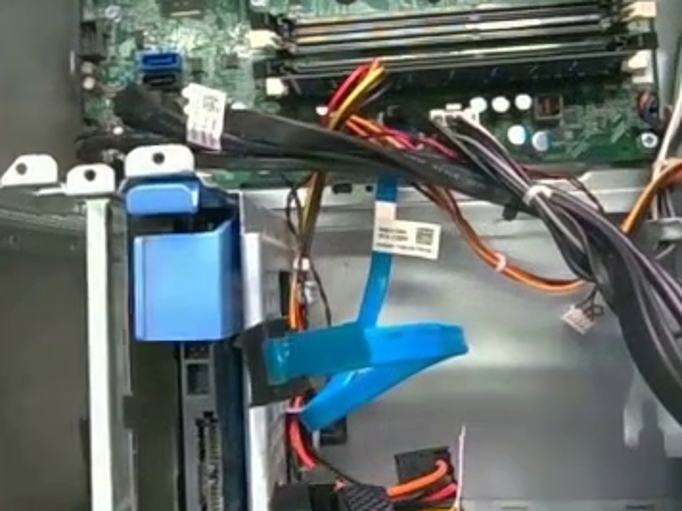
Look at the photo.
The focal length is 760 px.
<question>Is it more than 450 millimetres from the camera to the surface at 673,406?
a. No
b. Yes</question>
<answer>a</answer>
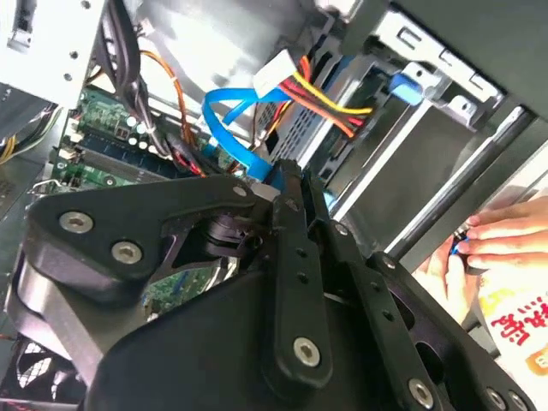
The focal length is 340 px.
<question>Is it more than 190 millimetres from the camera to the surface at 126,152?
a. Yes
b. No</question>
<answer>a</answer>
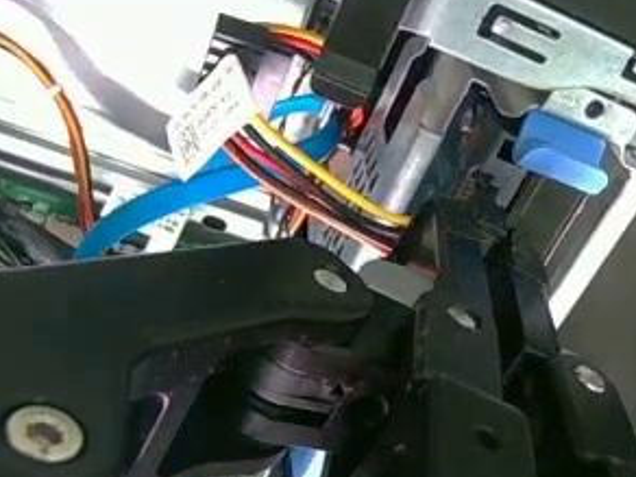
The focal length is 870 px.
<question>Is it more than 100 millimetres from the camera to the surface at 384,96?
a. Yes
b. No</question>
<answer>a</answer>
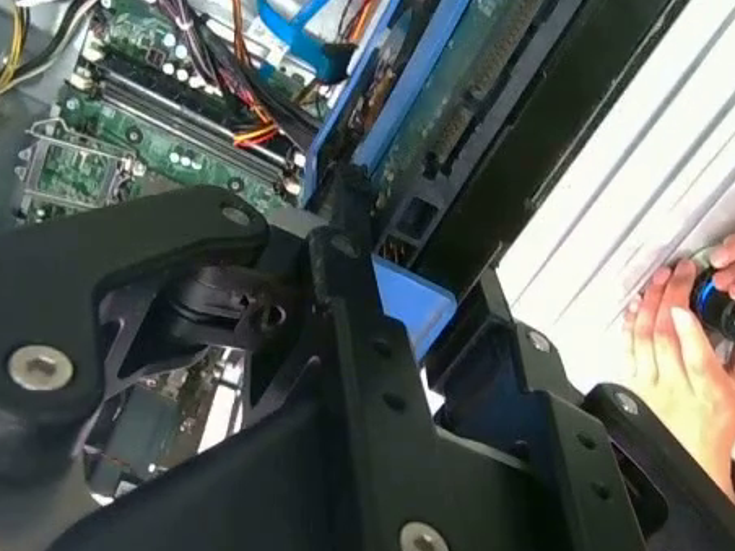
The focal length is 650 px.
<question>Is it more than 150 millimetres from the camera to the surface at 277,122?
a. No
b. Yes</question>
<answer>b</answer>
